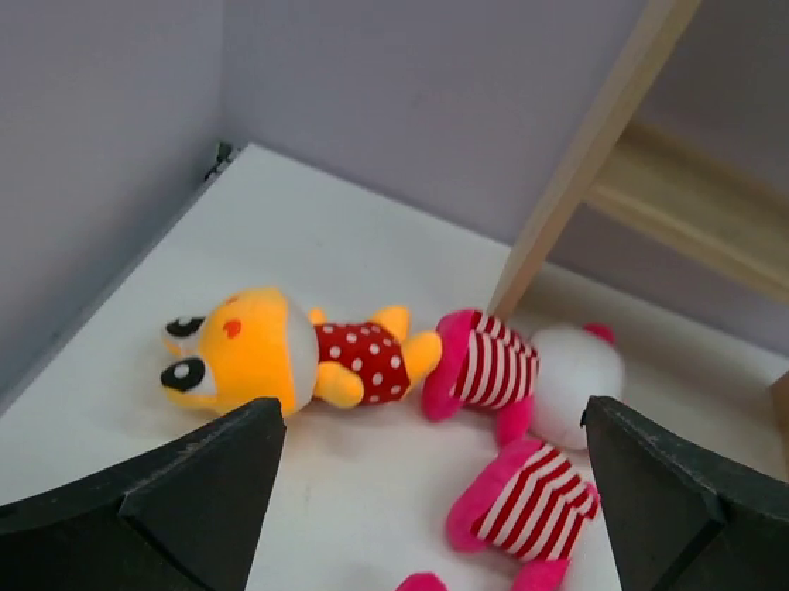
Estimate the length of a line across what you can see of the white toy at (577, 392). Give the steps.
Physical size ≈ 11.2 cm
Endpoints: (577, 327), (577, 449)
Size in pixels = 449 - 327 = 122 px
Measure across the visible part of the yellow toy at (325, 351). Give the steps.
Physical size ≈ 20.0 cm
Endpoints: (169, 348), (440, 354)
Size in pixels = √((440 - 169)² + (354 - 348)²) = 271 px
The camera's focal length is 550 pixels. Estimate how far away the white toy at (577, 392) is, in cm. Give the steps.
Distance from the camera = focal length · physical size / size in pixels = 550 · 11.2 / 122 = 50.5 cm
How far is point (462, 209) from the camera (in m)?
0.694
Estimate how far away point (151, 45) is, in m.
0.461
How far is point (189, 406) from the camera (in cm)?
37.2
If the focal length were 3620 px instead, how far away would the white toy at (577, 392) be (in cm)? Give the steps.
Distance from the camera = focal length · physical size / size in pixels = 3620 · 11.2 / 122 = 332.3 cm
